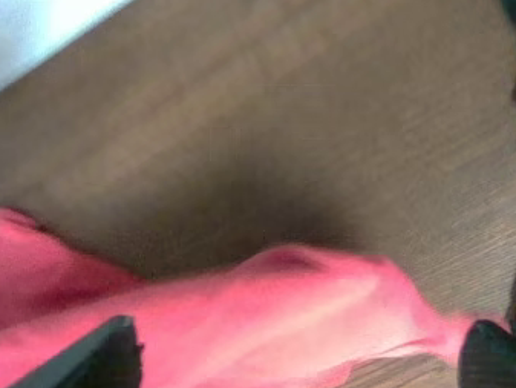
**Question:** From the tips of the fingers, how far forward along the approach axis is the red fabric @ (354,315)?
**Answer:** around 187 mm

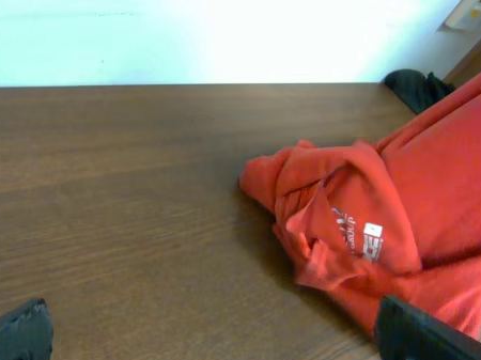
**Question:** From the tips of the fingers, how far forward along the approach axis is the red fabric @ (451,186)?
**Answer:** around 187 mm

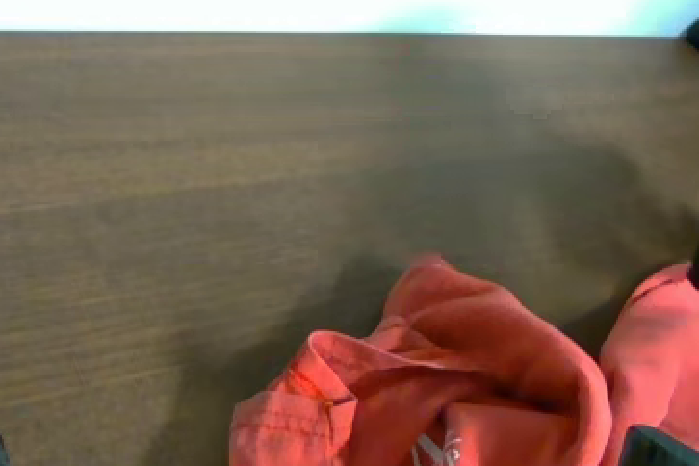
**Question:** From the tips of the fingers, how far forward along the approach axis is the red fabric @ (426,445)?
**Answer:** around 129 mm

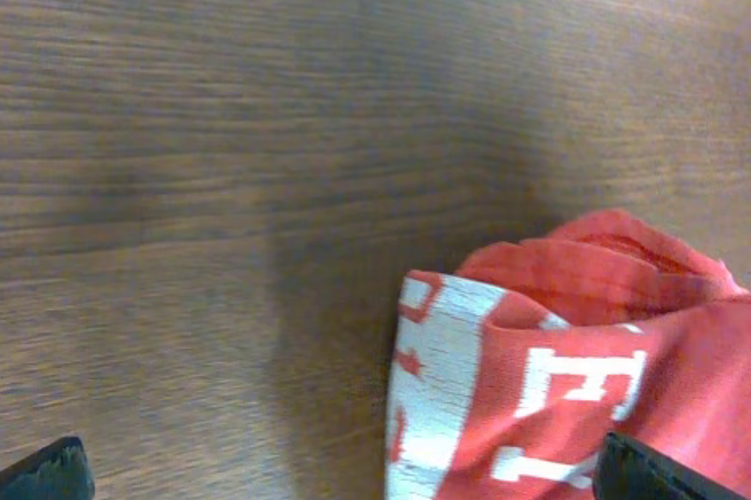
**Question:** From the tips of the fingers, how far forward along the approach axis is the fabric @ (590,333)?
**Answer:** around 47 mm

